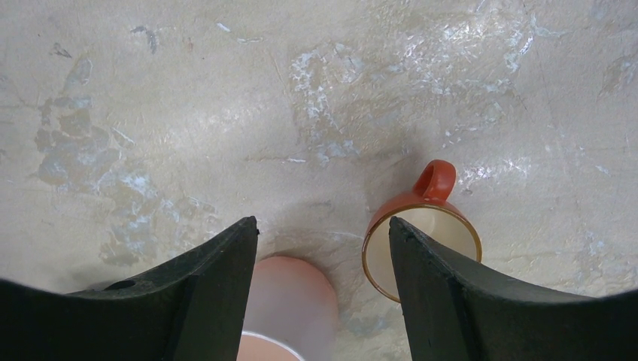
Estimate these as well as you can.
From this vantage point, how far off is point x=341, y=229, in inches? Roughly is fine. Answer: About 10in from the camera.
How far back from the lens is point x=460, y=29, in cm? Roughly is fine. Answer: Around 19cm.
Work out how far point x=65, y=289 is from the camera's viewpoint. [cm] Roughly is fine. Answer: It's 31cm away.
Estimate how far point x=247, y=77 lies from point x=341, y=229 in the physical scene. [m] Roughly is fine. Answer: Straight line: 0.13m.
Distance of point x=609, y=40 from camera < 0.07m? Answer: No
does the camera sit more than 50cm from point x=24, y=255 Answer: No
